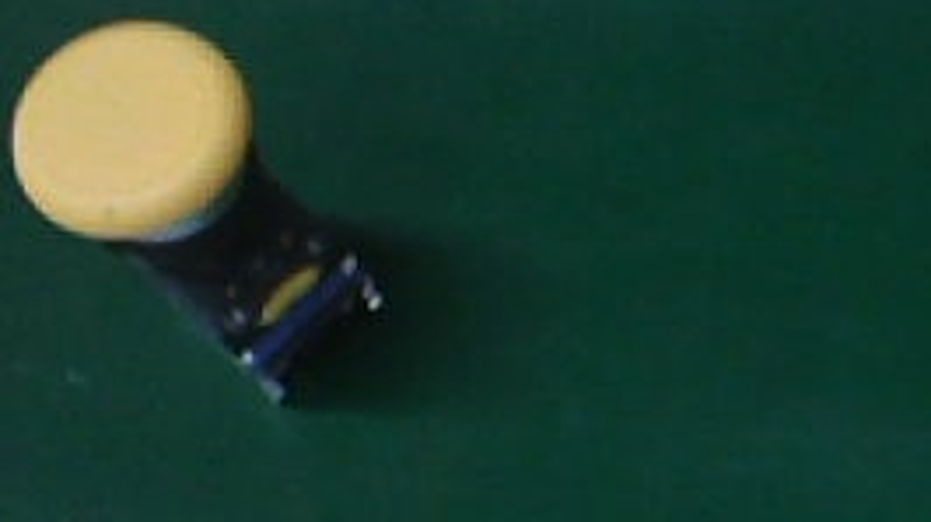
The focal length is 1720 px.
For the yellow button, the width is 1.4 in.
